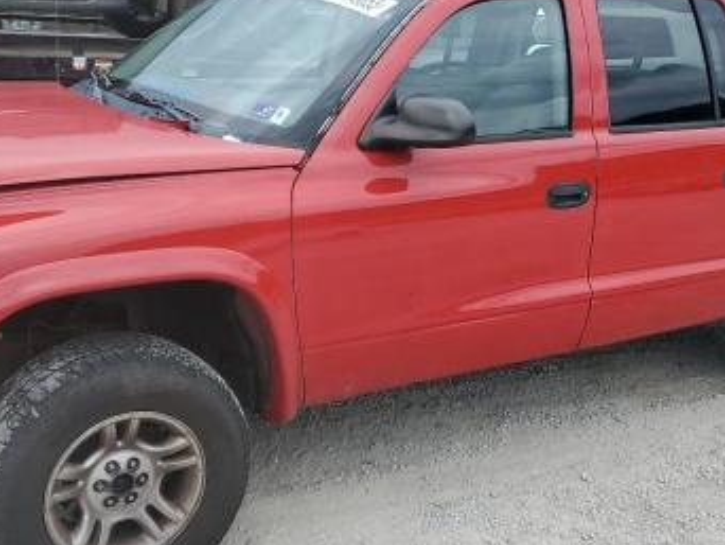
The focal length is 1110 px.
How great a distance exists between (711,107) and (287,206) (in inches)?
74.7

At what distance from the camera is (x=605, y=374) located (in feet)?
16.5

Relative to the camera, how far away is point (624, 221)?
3900mm

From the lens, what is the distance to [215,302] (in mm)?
3347

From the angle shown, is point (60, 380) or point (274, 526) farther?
point (274, 526)

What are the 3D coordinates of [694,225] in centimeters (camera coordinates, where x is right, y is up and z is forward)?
(123, 17, 411)

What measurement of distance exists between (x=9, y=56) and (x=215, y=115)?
4.86 meters

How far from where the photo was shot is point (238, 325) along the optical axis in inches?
130

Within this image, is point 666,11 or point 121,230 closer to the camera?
point 121,230

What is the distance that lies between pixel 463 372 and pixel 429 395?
37.9 inches

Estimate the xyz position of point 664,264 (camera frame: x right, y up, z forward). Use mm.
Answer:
(1114, 31, 4084)

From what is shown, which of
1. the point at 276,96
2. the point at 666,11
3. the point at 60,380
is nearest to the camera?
the point at 60,380

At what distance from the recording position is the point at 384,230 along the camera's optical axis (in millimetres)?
3323

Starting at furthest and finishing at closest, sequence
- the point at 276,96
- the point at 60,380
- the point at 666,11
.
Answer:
the point at 666,11 → the point at 276,96 → the point at 60,380

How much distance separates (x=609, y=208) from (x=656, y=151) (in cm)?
29

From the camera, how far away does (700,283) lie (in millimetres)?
4208

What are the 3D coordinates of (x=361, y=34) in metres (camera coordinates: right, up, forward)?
(0.00, 0.74, 3.47)

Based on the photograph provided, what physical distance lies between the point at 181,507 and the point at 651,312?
6.39ft

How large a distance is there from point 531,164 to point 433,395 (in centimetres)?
139

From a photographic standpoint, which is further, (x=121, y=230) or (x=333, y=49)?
(x=333, y=49)

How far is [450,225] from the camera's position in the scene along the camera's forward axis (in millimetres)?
3459

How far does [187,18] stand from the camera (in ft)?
13.8

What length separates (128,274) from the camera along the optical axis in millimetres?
2879
